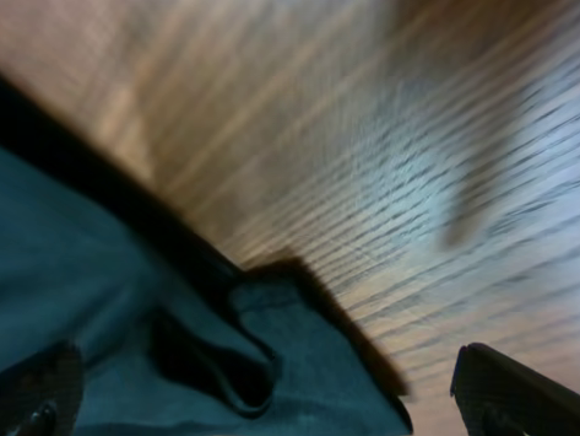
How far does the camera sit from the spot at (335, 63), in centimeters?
8.1
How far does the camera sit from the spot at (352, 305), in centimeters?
13.1
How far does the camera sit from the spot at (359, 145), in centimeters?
9.3
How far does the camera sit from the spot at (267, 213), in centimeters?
11.1
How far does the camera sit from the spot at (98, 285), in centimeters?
14.1
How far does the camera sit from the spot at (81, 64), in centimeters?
9.1
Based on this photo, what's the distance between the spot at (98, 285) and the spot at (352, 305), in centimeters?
9.1
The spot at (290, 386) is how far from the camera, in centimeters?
16.1
